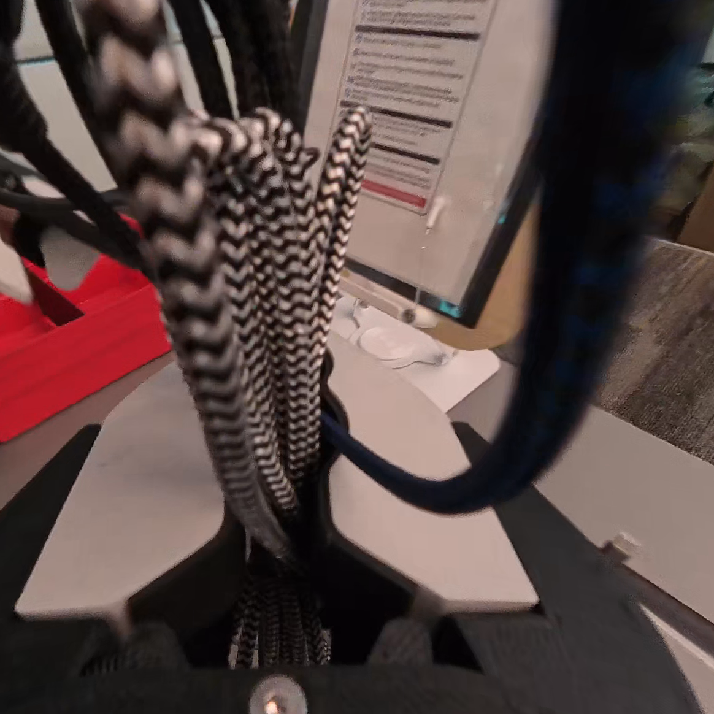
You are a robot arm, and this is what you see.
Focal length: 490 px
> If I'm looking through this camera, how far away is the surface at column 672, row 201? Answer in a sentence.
The camera is 2625mm from the surface at column 672, row 201.
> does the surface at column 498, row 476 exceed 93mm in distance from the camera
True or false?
False
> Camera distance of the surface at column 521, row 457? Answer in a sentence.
The camera is 61mm from the surface at column 521, row 457.
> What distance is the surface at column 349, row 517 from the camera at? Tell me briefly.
Depth: 76mm.
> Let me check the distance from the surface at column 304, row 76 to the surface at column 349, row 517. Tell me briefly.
About 490mm, straight-line.
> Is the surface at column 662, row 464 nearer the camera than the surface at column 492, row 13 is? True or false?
False
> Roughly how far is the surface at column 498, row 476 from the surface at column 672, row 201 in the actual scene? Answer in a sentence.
It comes to 3034mm.
